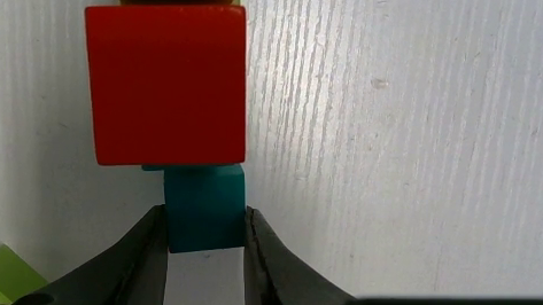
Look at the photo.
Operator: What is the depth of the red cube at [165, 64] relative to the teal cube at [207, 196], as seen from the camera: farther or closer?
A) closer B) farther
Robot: A) closer
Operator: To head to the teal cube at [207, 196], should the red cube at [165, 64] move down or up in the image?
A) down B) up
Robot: A) down
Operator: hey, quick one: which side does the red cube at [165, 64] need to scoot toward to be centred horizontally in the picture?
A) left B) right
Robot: B) right
